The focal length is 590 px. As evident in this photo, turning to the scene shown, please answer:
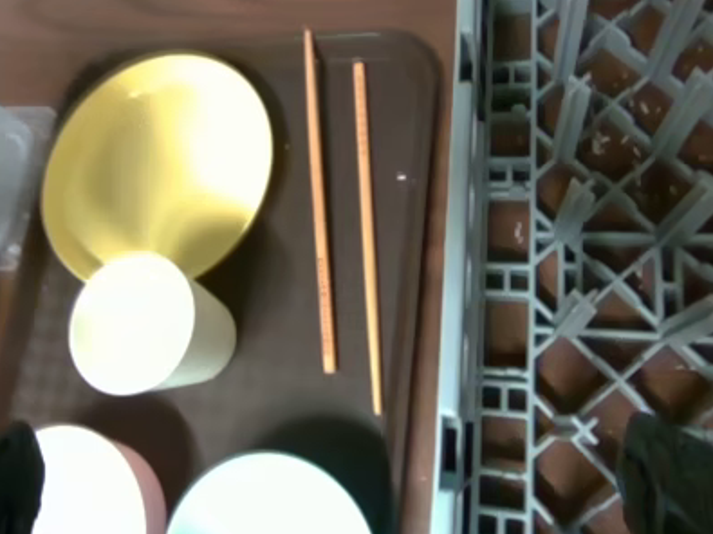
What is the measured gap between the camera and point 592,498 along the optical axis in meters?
0.31

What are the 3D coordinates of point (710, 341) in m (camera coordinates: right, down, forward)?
(0.182, 0.039, 0.314)

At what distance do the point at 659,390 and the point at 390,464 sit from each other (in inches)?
5.93

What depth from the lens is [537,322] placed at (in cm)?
33.9

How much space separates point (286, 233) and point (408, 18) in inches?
7.03

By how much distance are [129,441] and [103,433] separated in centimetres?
2.1

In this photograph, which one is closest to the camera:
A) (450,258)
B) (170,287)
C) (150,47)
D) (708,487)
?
(708,487)

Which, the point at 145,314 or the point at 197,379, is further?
the point at 197,379

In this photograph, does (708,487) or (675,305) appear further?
(675,305)

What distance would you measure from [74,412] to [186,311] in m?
0.16

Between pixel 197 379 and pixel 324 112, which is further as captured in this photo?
pixel 324 112

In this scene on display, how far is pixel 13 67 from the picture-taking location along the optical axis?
0.50 meters

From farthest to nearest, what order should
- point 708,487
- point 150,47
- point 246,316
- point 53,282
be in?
1. point 150,47
2. point 53,282
3. point 246,316
4. point 708,487

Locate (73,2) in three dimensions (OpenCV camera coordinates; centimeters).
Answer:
(-25.3, -23.7, 50.0)

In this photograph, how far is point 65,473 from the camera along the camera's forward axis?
36.5 centimetres

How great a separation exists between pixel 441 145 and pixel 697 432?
21.5cm

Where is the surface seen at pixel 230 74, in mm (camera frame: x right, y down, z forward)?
(-91, -138, 413)

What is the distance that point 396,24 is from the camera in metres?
0.42

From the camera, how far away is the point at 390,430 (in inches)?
13.69

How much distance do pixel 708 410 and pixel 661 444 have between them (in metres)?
0.26

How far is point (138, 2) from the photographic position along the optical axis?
482 millimetres

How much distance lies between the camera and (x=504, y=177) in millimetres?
363

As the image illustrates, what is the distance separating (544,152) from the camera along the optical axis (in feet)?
1.19
